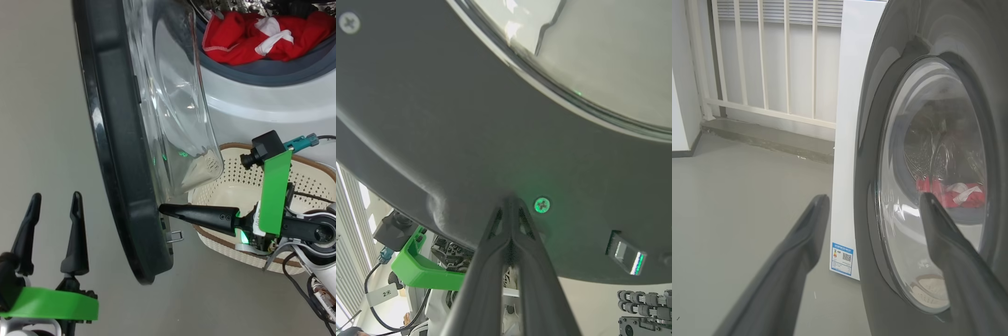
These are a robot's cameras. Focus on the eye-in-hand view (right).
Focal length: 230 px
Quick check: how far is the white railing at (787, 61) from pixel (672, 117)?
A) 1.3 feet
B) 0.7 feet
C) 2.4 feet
C)

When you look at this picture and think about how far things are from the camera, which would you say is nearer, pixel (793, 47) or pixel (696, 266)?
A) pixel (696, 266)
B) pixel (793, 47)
A)

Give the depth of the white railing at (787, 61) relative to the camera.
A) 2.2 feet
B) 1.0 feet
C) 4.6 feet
C)

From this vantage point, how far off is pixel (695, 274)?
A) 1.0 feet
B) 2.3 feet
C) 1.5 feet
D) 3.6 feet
B)

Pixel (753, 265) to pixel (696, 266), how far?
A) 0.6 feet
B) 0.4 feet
A)

